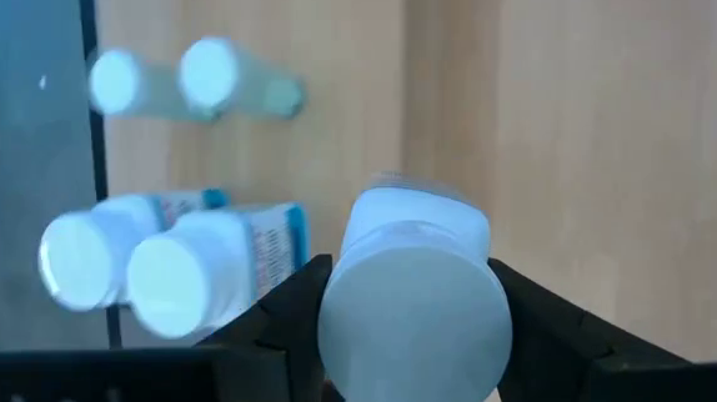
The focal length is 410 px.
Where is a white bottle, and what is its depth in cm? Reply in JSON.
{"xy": [209, 266], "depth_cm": 14.9}
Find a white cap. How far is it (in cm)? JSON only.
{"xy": [414, 317], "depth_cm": 7.7}
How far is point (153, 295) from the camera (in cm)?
14.9
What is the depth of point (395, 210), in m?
0.10
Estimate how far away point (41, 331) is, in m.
1.62
